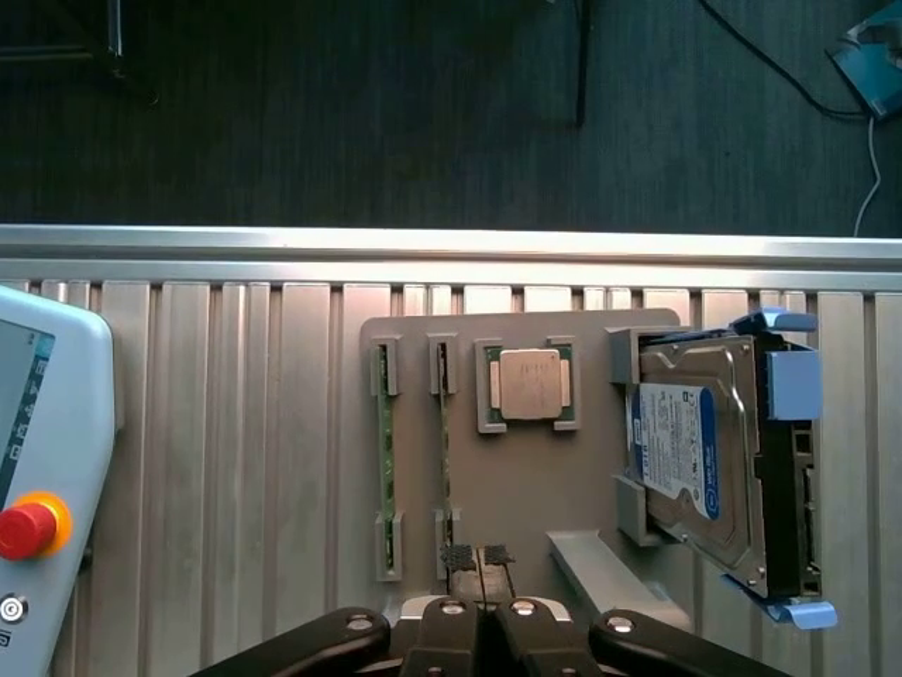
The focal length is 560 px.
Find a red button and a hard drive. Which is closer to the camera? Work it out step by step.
Red button: at (26, 525), depth ≈ 29.8 cm
Hard drive: at (725, 468), depth ≈ 23.3 cm
Compare the depths: 23.3 < 29.8
Answer: hard drive
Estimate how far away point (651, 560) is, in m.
0.36
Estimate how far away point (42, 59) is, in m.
1.10
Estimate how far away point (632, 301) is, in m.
0.37
